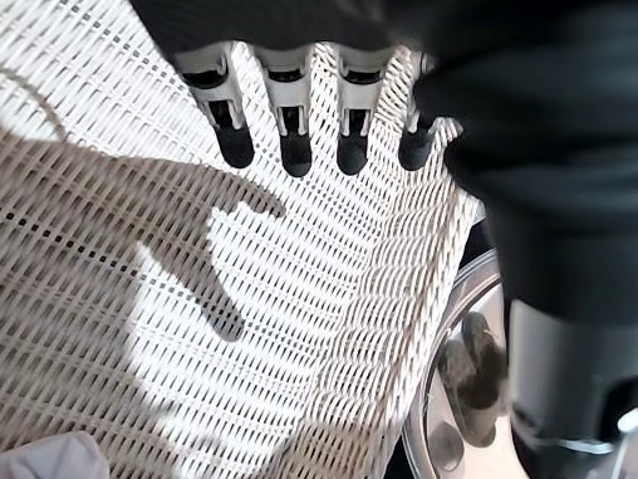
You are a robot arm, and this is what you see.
camera to pixel (332, 390) distance pls
Answer in cm. Answer: 26.3 centimeters
Check whether pixel (132, 304) lies at a greater depth than pixel (567, 441). Return a boolean. Answer: True
How far from the camera would you say pixel (302, 309) is? Answer in cm. Answer: 27.1 centimeters
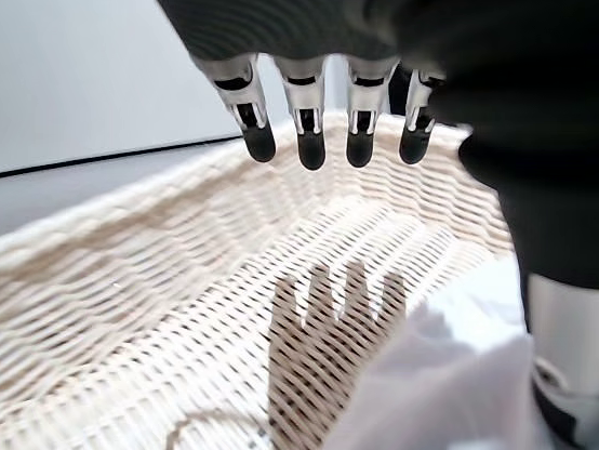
camera to pixel (293, 304) distance pls
Answer in cm. Answer: 21.1 centimeters
Check whether pixel (316, 55) lies at a greater depth than pixel (480, 121). Return a boolean. Answer: True
How far from the camera would you say pixel (29, 345) is? Answer in cm. Answer: 16.2 centimeters
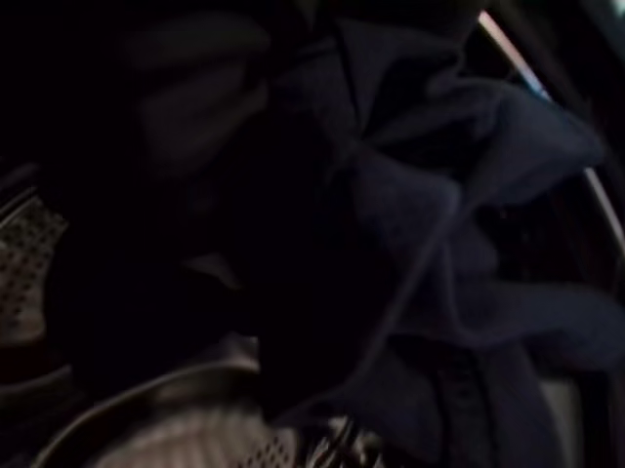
camera to pixel (464, 389) distance pls
Answer in cm. Answer: 7.0 centimeters
How far from the camera would you say pixel (410, 444) is? Answer in cm. Answer: 7.0 centimeters
